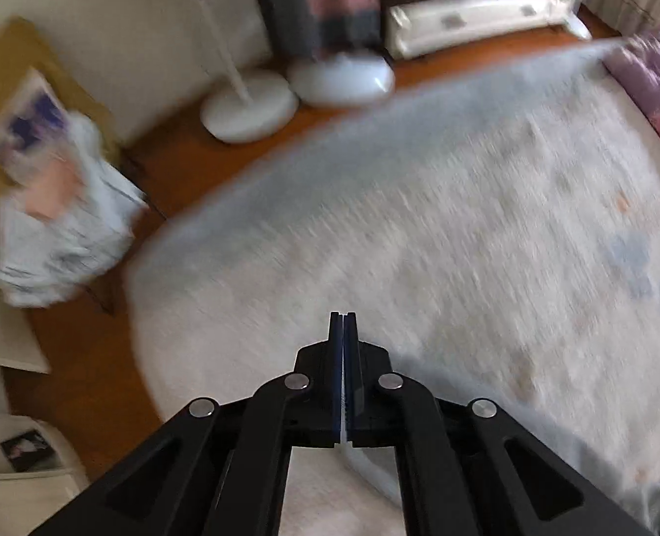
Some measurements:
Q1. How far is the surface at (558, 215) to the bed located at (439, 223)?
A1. 16.7 cm

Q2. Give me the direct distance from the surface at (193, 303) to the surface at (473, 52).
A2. 168.6 cm

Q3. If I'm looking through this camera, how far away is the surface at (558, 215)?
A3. 29.9 cm

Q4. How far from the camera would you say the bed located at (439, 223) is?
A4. 31.9 cm

